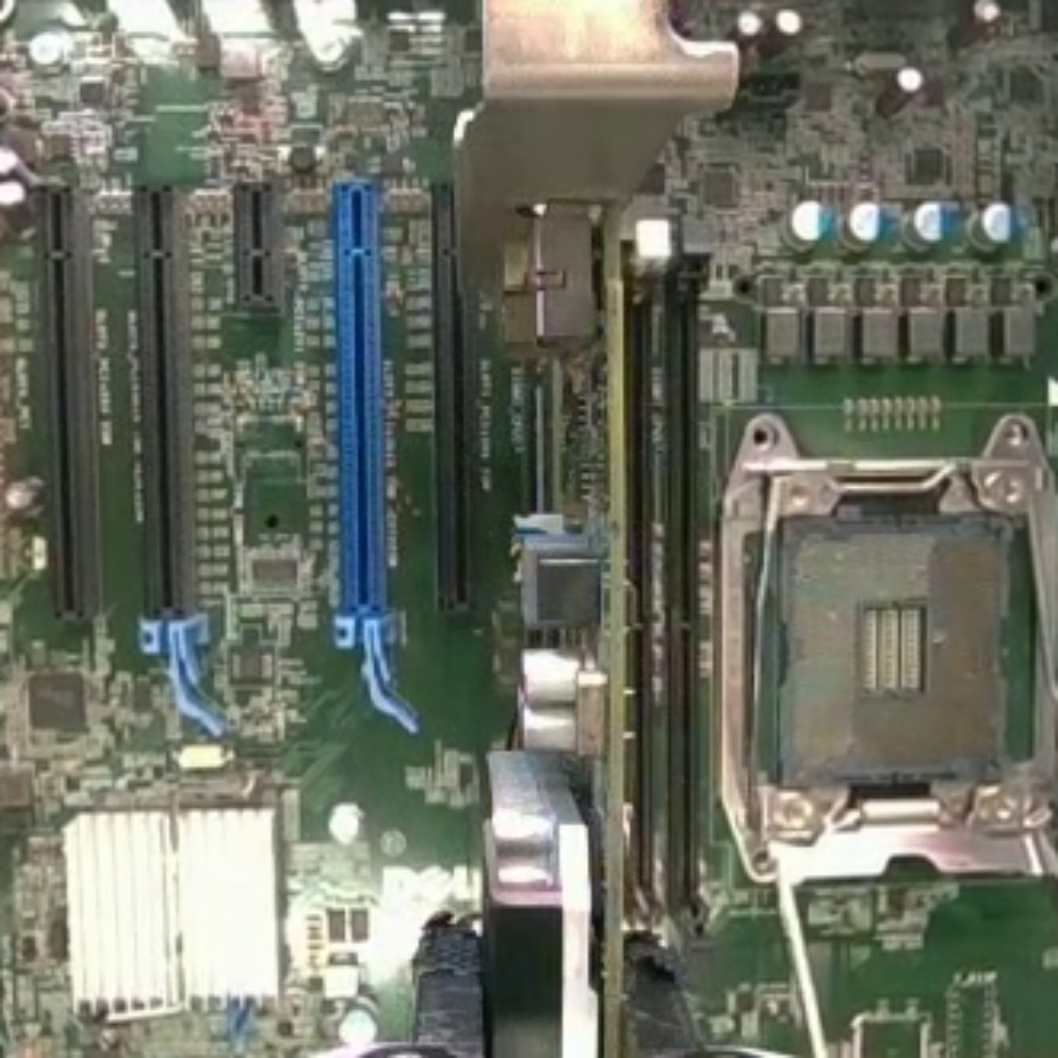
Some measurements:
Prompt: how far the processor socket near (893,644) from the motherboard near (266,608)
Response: Around 137 millimetres

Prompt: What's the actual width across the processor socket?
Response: Around 75 millimetres

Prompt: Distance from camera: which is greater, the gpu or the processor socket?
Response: The processor socket

